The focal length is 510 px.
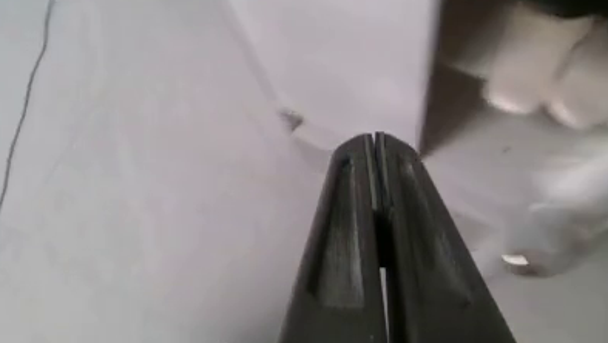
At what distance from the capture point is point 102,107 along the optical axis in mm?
1119

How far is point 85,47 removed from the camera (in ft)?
3.859

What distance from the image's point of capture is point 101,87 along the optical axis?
1.134 meters

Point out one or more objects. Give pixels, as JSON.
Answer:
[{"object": "cream slippers", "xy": [550, 57]}]

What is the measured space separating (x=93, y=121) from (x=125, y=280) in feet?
1.144

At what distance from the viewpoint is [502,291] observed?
32.72 inches

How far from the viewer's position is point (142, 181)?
104.7cm

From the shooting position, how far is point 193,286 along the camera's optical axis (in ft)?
3.298

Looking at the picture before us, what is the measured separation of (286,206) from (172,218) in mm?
244

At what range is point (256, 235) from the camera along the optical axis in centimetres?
98.0

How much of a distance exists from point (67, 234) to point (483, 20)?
92.4cm

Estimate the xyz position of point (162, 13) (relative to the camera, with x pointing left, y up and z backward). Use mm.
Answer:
(309, 348, -1134)

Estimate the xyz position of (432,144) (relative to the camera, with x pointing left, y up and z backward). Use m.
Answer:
(-0.202, 0.043, -0.779)

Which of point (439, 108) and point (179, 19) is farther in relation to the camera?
point (179, 19)

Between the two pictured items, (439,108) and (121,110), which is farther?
(121,110)

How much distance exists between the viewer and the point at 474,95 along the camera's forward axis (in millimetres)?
781

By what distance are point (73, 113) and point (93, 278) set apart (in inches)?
14.23
